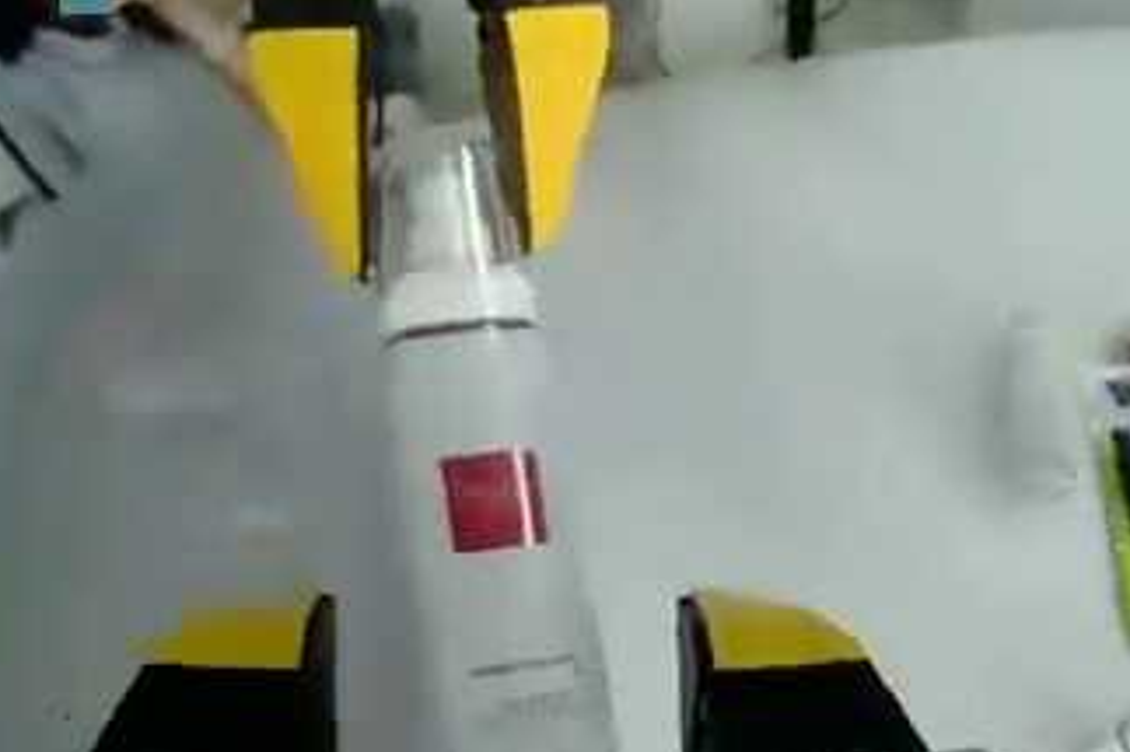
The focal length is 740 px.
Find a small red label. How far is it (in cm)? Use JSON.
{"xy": [491, 491], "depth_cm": 11.0}
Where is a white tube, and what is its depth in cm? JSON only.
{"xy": [512, 655], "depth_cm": 9.7}
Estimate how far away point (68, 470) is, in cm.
32.7
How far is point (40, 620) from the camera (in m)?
0.251
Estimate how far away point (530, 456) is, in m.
0.114
